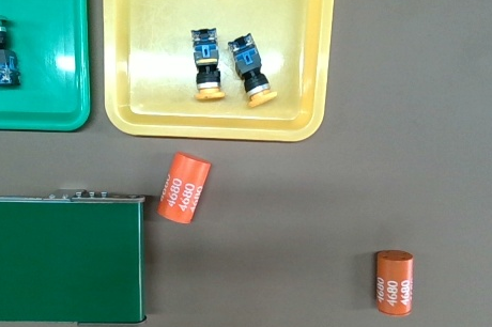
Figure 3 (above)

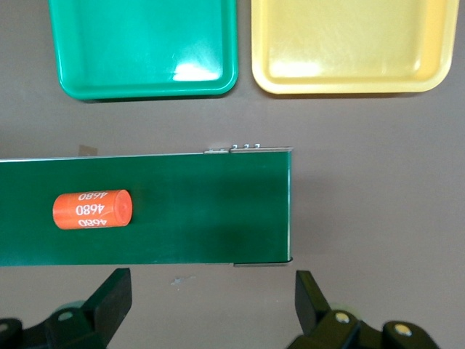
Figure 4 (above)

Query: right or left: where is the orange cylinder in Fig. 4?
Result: left
